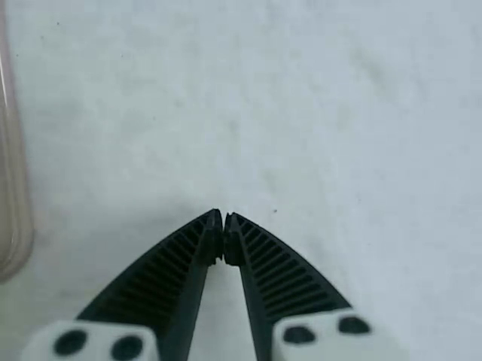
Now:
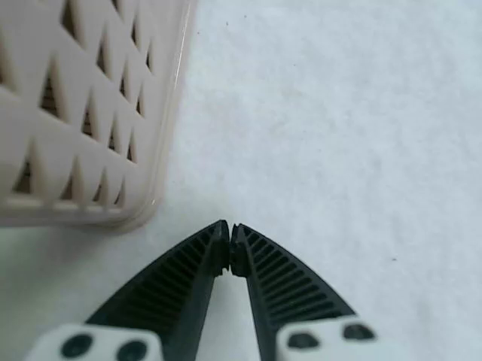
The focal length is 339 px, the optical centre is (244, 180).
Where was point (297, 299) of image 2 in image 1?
on the gripper
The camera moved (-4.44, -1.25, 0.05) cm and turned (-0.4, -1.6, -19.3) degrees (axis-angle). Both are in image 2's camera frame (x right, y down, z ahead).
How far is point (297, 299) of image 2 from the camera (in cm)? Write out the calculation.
Match in image 1: it moves with the camera, so can't triangulate
Depth by eye ≈ 8.7 cm
